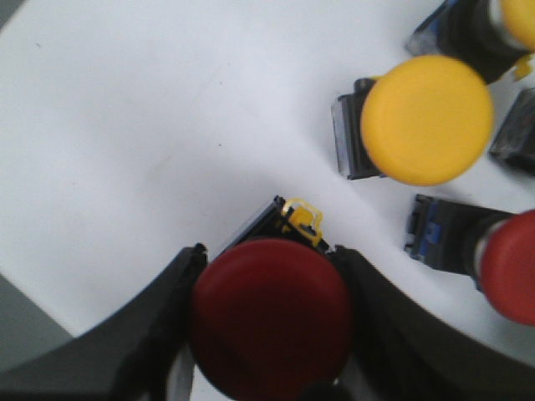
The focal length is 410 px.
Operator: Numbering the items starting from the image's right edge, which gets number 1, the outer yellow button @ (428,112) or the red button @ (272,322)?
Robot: the outer yellow button
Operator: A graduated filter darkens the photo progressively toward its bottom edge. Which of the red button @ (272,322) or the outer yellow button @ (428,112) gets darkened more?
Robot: the red button
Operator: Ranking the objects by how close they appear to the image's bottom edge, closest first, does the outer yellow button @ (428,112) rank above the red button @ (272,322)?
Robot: no
